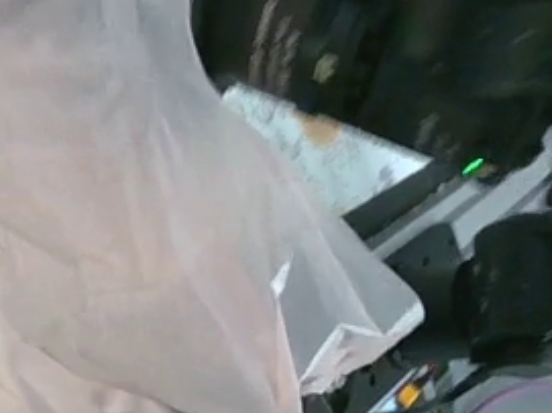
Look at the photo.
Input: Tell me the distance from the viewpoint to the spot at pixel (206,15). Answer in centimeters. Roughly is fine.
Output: Roughly 28 cm
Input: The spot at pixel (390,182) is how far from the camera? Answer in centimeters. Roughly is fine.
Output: Roughly 61 cm
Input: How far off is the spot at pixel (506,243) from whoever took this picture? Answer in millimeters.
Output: Roughly 483 mm
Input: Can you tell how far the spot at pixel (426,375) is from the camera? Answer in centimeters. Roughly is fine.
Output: Roughly 58 cm
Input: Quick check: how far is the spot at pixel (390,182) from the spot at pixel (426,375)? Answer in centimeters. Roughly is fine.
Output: Roughly 14 cm
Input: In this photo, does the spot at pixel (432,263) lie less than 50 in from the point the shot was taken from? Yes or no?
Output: Yes
